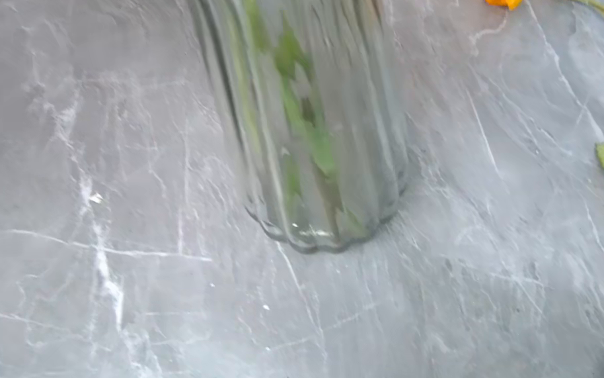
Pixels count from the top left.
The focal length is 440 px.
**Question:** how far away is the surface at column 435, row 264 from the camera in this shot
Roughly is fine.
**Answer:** 26 cm.

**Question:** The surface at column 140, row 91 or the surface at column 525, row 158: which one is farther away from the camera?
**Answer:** The surface at column 140, row 91.

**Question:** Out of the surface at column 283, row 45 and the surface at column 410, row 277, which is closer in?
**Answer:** The surface at column 283, row 45.

